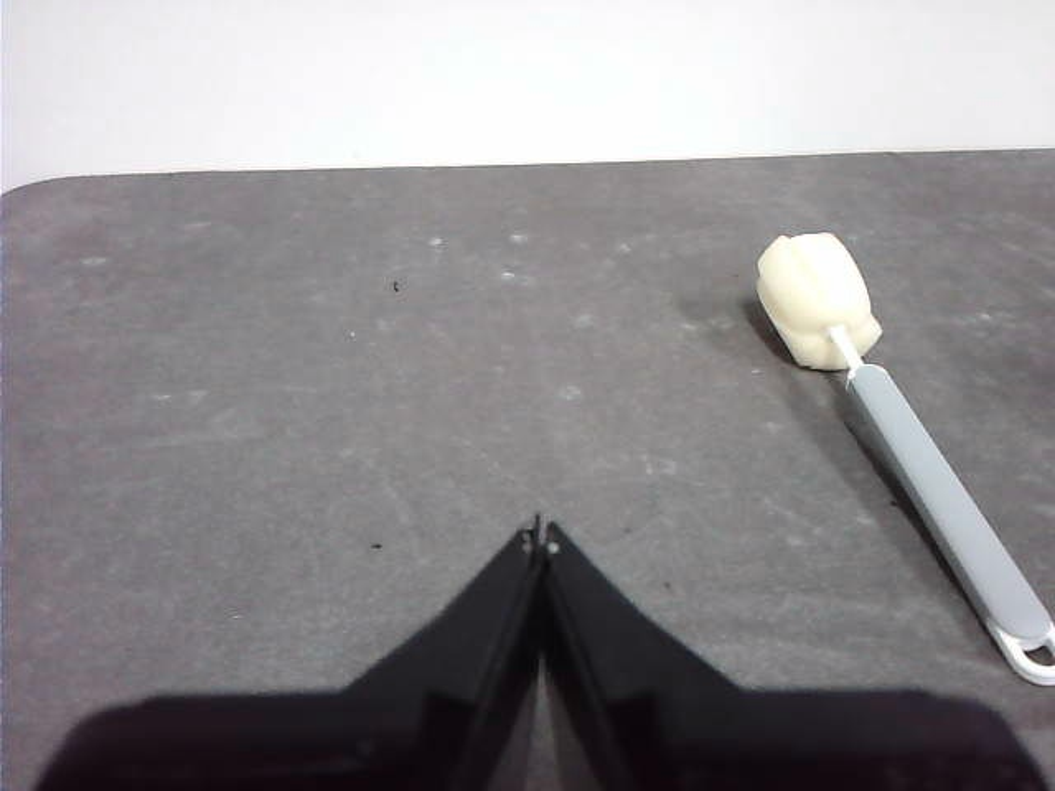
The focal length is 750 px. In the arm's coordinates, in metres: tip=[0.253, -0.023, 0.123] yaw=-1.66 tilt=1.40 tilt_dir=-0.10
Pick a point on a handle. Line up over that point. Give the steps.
Handle: at (1016, 618)
Spot straight below the gripper: below the image
Gap right in the image ≈ 0.166 m
Gap up in the image ≈ 0.083 m
Image right, in the arm's axes = (cos(yaw), sin(yaw)) = (cos(-1.66), sin(-1.66)) = (-0.089, -0.996)
Image up, in the arm's axes = (-sin(yaw), cos(yaw)) = (0.996, -0.089)
Move = gap right × image right + gap up × image up = 0.166 × (-0.089, -0.996) + 0.083 × (0.996, -0.089) = (0.068, -0.173) m
Goal = tip + move = (0.253, -0.023) + (0.068, -0.173) = (0.321, -0.196) m
Distance to move = √(0.068² + (-0.173)²) = 0.186 m
Lined up before the move (within 0.02 m)? 0.186 ≥ 0.02, so no
